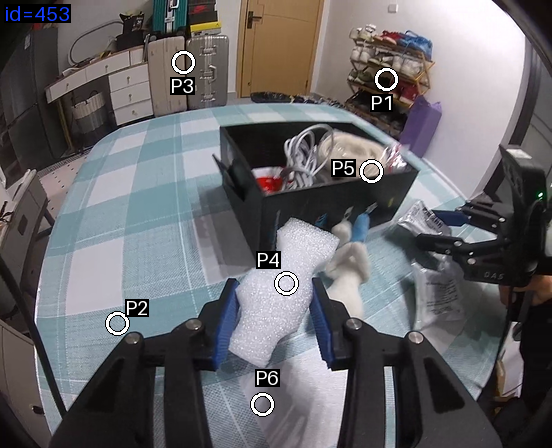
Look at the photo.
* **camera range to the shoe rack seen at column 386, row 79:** 114.7 cm.
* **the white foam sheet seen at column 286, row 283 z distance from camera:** 10.6 cm.
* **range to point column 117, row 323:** 11.8 cm.
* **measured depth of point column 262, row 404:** 10.0 cm.
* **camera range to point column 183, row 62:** 113.5 cm.
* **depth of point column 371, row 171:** 19.2 cm.
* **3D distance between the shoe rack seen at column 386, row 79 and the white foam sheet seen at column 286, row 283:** 177.9 cm.
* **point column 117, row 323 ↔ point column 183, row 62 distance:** 179.3 cm.
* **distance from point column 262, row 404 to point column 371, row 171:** 22.0 cm.
